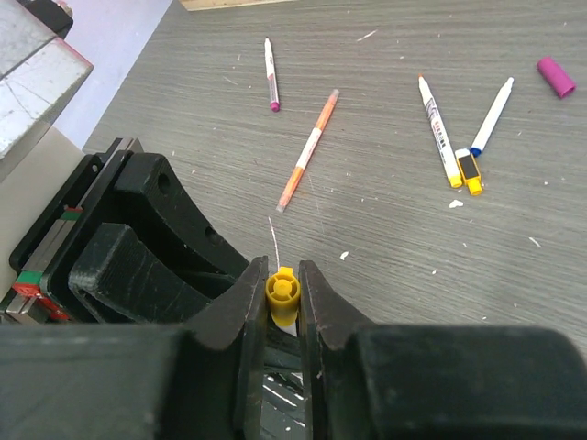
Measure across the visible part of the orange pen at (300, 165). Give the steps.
Physical size: about 15.3 cm
Endpoints: (279, 211), (337, 90)
Size in pixels = sqrt((337 - 279)^2 + (211 - 90)^2) = 134 px
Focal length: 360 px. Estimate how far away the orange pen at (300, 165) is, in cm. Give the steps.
Distance = focal length * physical size / size in pixels = 360 * 15.3 / 134 = 41.1 cm
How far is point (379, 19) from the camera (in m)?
0.424
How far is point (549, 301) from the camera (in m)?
0.255
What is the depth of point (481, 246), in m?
0.288
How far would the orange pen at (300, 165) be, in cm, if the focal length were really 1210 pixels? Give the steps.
Distance = focal length * physical size / size in pixels = 1210 * 15.3 / 134 = 138.2 cm
